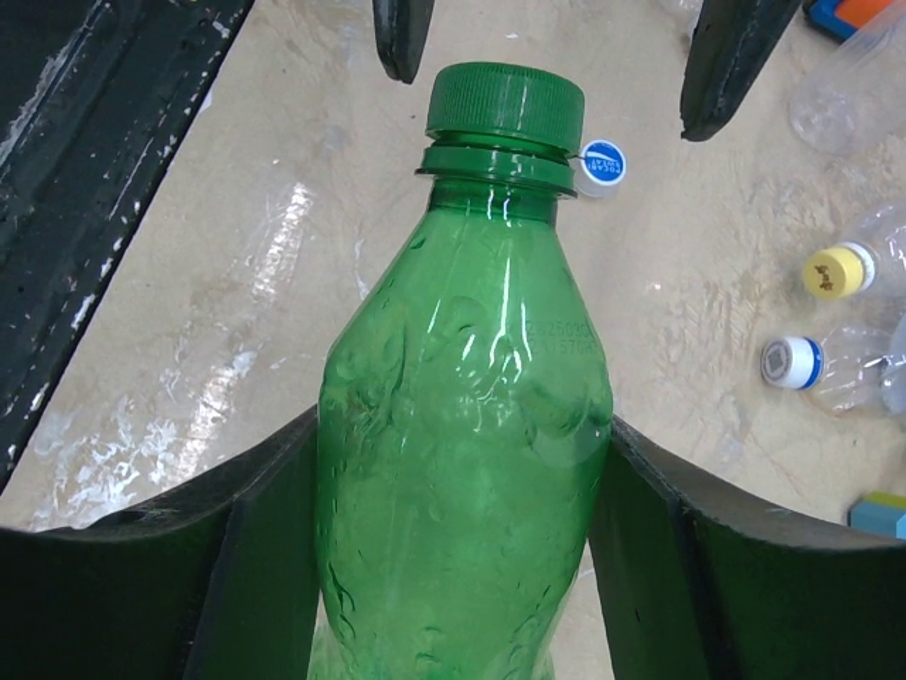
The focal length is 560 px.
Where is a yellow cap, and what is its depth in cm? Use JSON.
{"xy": [835, 271], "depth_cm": 31.3}
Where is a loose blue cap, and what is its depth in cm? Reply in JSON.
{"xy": [605, 166], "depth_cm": 32.2}
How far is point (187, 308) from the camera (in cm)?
27.3
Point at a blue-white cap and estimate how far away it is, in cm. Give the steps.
Pixel: (792, 361)
Opposite edges: (792, 337), (792, 388)
Span in pixels = 388 − 337 = 51 px
True span ≈ 2.9 cm
Distance = focal length × true span ÷ span in pixels = 560 × 2.9 ÷ 51 = 31.8 cm
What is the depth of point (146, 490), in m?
0.255
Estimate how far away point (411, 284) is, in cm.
10.1
